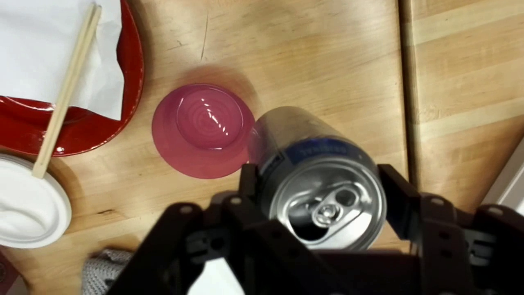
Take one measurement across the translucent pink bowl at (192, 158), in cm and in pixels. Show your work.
Physical size ≈ 11.3 cm
Opposite edges: (193, 177), (209, 85)
Size in the image = √((209 - 193)² + (177 - 85)²) = 93 px
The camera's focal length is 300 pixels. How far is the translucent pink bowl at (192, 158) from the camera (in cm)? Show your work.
Depth = focal length · physical size / size in the image = 300 · 11.3 / 93 = 36.5 cm
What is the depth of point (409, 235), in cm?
13.2
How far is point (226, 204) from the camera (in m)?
0.12
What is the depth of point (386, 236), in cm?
47.8
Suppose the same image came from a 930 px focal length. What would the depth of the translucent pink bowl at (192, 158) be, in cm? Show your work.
Depth = focal length · physical size / size in the image = 930 · 11.3 / 93 = 113.0 cm
